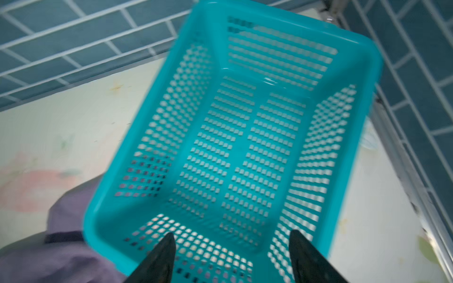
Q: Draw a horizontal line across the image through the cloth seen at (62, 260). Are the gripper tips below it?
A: no
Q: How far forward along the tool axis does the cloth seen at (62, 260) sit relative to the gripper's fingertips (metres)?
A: 0.100
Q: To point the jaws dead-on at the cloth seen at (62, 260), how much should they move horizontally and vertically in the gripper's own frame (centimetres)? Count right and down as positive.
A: -28.1, 19.2
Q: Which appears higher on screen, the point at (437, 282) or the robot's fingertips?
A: the robot's fingertips
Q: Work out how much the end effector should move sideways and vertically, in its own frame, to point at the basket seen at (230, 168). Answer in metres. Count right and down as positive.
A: 0.004, 0.071
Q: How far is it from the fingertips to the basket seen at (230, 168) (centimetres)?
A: 18.7
